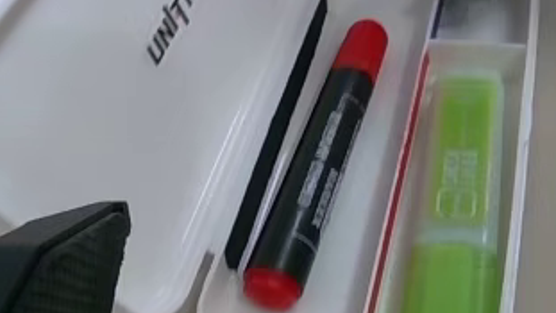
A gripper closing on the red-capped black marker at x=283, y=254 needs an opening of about two centimetres.
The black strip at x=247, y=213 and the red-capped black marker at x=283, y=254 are three centimetres apart.
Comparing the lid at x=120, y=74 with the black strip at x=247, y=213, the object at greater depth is the black strip.
